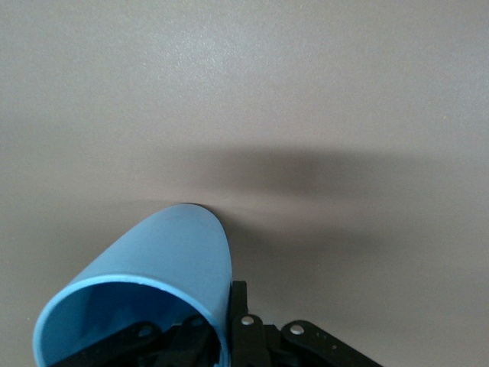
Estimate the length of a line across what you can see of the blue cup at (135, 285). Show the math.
Physical size ≈ 6.5 cm
Edge pixels: (66, 285), (230, 285)
Apparent size = 230 - 66 = 164 px
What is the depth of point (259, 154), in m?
0.20
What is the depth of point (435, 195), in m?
0.20
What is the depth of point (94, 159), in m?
0.20
